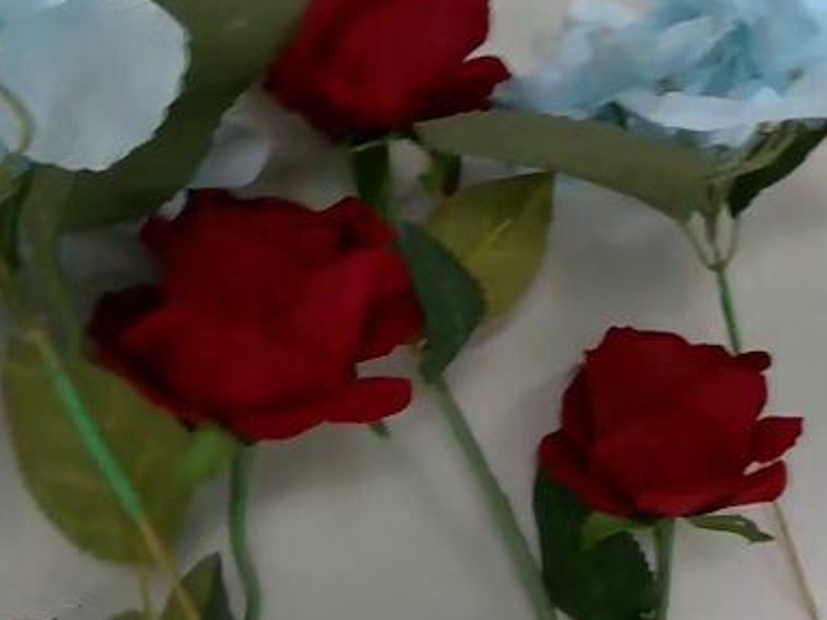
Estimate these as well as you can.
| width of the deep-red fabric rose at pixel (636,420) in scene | 79 millimeters. |
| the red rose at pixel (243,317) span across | 66 millimeters. |
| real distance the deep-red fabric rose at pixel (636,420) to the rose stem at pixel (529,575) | 74 millimeters. |
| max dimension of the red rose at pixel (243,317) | 92 millimeters. |
